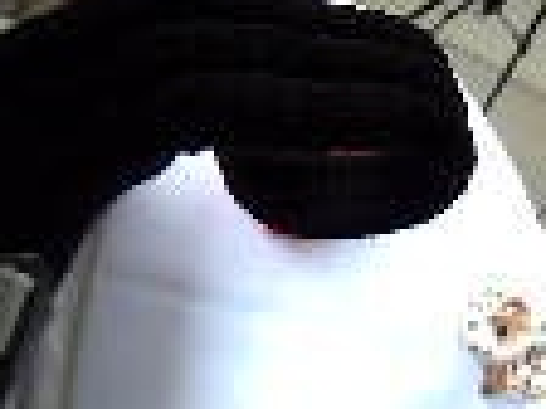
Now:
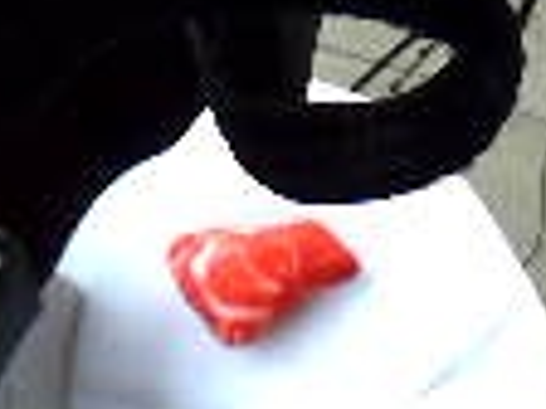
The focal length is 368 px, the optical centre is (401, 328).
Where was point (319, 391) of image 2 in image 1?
[347, 300]
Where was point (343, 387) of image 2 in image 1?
[370, 299]
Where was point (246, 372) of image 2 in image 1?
[279, 270]
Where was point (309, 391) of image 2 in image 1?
[338, 298]
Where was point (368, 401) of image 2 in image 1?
[391, 316]
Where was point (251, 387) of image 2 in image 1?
[283, 285]
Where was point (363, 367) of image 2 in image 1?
[390, 283]
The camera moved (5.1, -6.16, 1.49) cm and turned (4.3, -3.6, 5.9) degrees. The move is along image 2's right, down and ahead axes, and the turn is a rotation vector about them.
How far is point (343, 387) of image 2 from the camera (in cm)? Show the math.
Same point in image 1: (370, 299)
Lens distortion: small
With the camera's turn undone = (370, 299) rotated by (-4.3, 3.6, -5.9) degrees = (392, 329)
Disparity in y = 329 - 387 = -58 px
Pixels from centre = 329 - 328 = 1 px
Depth = (focal length * move down - pixels from centre * move ahead) / disparity = (368 * (-6.16) - 1 * 1.49) / (-58) = (-2266.88 - 1.49) / (-58) = -2268.37 / (-58) = 39.1 cm
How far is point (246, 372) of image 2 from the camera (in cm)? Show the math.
Same point in image 1: (279, 270)
Lens distortion: too large to triangulate
Estimated depth ~ 34.1 cm
